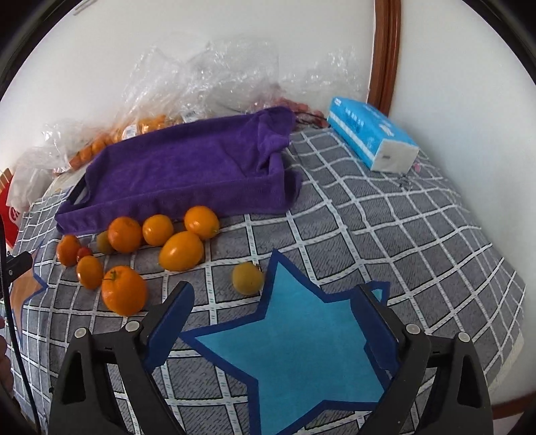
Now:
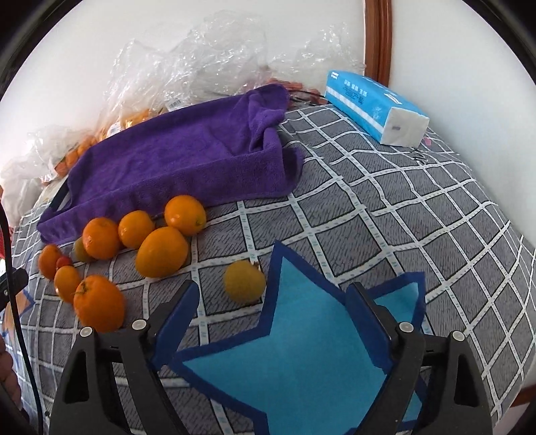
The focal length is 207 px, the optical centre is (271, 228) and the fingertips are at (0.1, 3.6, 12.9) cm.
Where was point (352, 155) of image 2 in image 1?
[343, 180]
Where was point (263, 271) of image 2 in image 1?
[262, 271]
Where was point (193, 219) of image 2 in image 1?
[209, 227]
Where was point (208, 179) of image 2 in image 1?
[221, 195]
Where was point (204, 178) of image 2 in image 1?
[218, 194]
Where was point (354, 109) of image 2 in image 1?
[352, 136]
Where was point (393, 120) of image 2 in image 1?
[383, 150]
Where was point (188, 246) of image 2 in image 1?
[203, 248]
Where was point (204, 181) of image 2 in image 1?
[218, 196]
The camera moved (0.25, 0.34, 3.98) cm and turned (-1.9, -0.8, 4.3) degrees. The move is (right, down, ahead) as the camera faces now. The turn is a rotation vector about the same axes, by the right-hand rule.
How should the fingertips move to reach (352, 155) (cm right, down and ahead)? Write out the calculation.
Match in image 1: (343, 180)
Lens distortion: too large to triangulate
Estimated depth ~ 19.2 cm
Right of the camera ~ 8.2 cm
Down from the camera ~ -7.5 cm
From the fingertips = (right, down, depth) - fingertips = (8.2, -7.5, 19.2) - (0.1, 3.6, 12.9) = (8.1, -11.1, 6.3) cm
Between the fingers? no
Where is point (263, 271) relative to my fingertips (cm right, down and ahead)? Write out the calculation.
Match in image 1: (262, 271)
Lens distortion: small
Corrected for the turn = (262, 271) rotated by (1.9, 0.8, -4.3) degrees = (268, 264)
Disparity in y = 264 - 271 = -7 px, too small to triangulate
Estimated depth ~ 13.0 cm
Right of the camera = (x - centre x) * depth / focal length = (263 - 271) * 13.0 / 207 = -0.5 cm
Down from the camera = (y - centre y) * depth / focal length = (271 - 228) * 13.0 / 207 = 2.7 cm
From the fingertips = (right, down, depth) - fingertips = (-0.5, 2.7, 13.0) - (0.1, 3.6, 12.9) = (-0.6, -0.9, 0.1) cm
Between the fingers? yes
